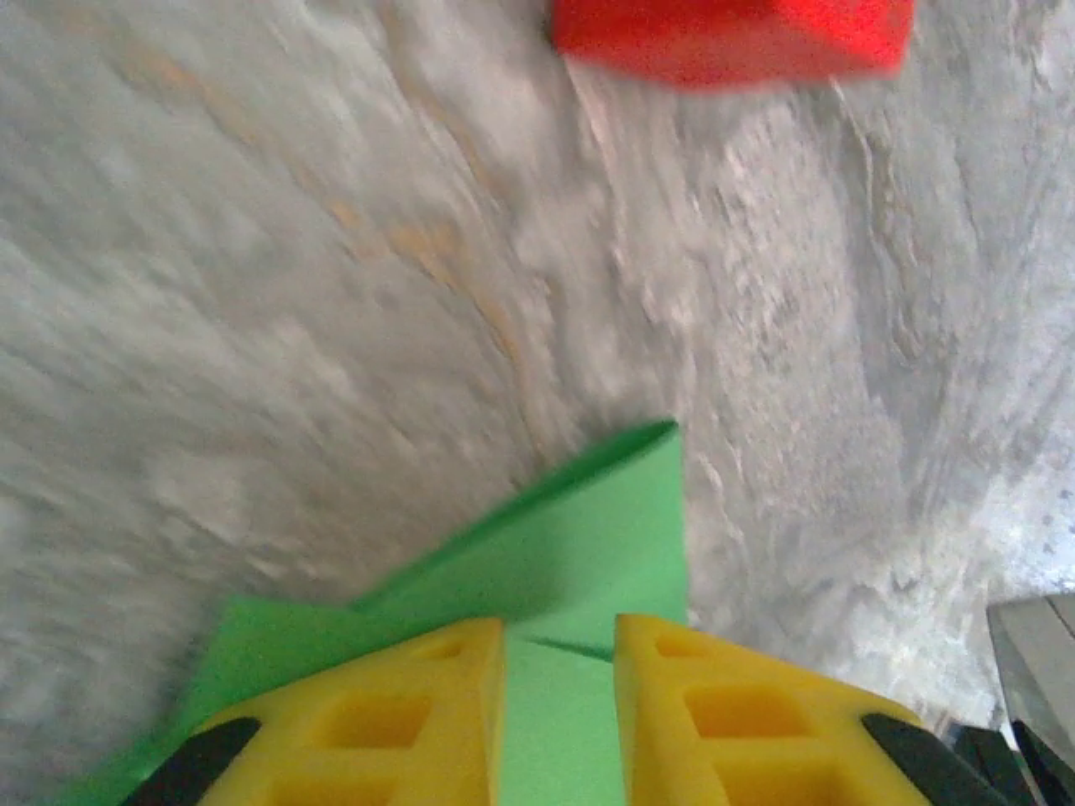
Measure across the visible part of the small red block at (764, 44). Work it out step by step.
Physical size ≈ 3.9 cm
Endpoints: (556, 44), (906, 44)
Size in the image = 906 - 556 = 350 px
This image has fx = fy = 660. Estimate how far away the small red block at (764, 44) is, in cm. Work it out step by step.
Depth = focal length * physical size / size in the image = 660 * 3.9 / 350 = 7.4 cm
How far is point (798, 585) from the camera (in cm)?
17.3
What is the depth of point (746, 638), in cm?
15.8
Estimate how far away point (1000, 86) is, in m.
0.19
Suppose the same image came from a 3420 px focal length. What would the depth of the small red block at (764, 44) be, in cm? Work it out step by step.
Depth = focal length * physical size / size in the image = 3420 * 3.9 / 350 = 38.1 cm
